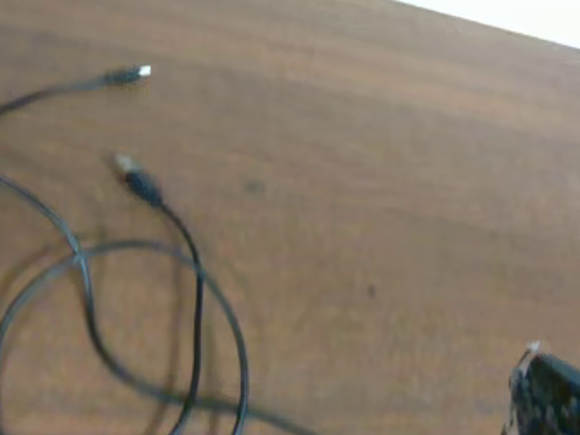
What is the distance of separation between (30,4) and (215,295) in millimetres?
244

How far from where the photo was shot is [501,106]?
47.6 centimetres

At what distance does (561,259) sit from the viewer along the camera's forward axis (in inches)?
15.48

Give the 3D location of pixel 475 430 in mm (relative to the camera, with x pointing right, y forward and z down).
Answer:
(94, 299, 108)

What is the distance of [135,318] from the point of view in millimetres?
272

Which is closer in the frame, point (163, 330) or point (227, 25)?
point (163, 330)

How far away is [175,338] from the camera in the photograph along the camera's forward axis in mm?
273

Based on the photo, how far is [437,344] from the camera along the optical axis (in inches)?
12.63

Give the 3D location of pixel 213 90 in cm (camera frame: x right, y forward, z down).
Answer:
(-5.2, 37.8, -8.6)

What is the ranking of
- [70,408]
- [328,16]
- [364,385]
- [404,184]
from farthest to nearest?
1. [328,16]
2. [404,184]
3. [364,385]
4. [70,408]

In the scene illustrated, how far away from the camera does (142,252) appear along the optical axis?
0.293 metres

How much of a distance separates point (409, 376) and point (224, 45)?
25.9 cm

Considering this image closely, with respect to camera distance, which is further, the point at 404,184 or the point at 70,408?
the point at 404,184

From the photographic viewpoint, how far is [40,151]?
0.306 meters

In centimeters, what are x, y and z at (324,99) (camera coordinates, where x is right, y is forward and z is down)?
(2.5, 40.9, -8.6)

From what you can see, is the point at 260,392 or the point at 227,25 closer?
the point at 260,392

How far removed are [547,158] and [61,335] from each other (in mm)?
382

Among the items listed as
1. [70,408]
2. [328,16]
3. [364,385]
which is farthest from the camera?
[328,16]

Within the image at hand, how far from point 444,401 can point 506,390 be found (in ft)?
0.136

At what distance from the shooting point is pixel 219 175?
1.106ft

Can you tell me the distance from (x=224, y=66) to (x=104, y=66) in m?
0.084

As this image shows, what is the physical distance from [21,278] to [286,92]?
22.0 cm

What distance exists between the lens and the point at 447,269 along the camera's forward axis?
35.4cm
